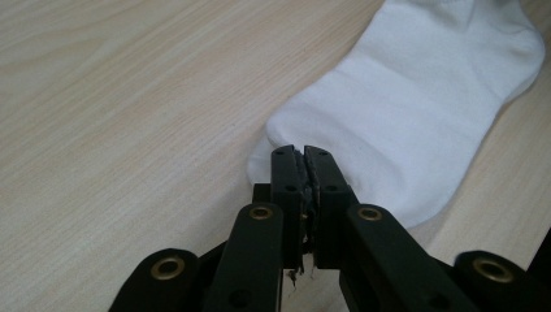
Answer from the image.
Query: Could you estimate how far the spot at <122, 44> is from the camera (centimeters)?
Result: 16.5 centimeters
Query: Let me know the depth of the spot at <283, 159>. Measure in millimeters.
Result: 97 millimeters
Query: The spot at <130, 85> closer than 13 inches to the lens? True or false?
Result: True
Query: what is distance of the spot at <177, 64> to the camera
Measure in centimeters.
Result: 16.1 centimeters
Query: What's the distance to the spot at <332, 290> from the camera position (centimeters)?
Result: 11.5 centimeters
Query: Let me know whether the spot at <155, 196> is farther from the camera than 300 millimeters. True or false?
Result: False
